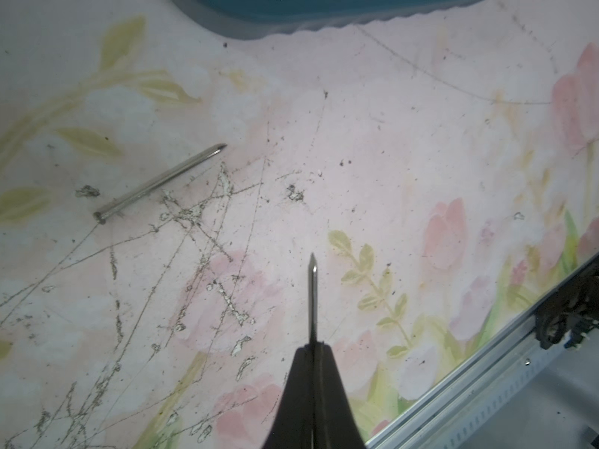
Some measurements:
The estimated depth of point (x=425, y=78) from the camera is 18 centimetres.
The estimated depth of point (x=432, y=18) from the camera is 17 centimetres.
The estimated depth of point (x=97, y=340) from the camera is 16 centimetres.
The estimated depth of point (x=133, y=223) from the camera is 14 centimetres.
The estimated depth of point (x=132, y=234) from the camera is 15 centimetres.
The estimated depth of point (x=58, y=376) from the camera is 15 centimetres.
